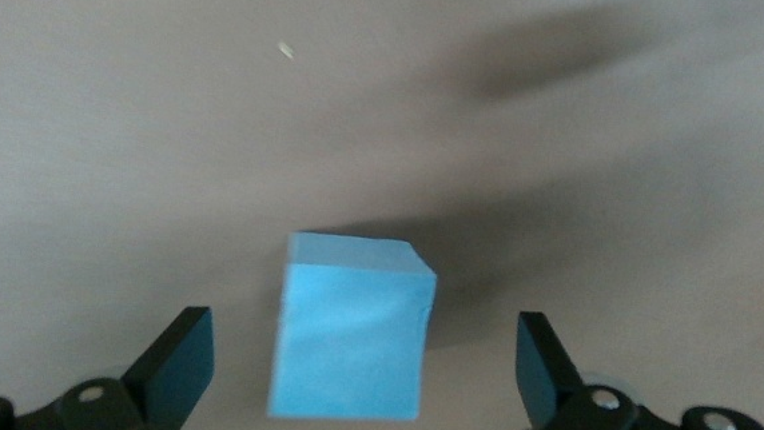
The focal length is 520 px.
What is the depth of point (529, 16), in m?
0.268
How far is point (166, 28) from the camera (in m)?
0.240
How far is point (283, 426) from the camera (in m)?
0.254
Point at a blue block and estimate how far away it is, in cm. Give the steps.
Pixel: (351, 325)
Edges: (279, 321), (425, 340)
Apparent span = sqrt((425 - 279)**2 + (340 - 321)**2) = 147 px
True span ~ 5.3 cm
Distance from the camera = focal length * true span / apparent span = 520 * 5.3 / 147 = 18.7 cm
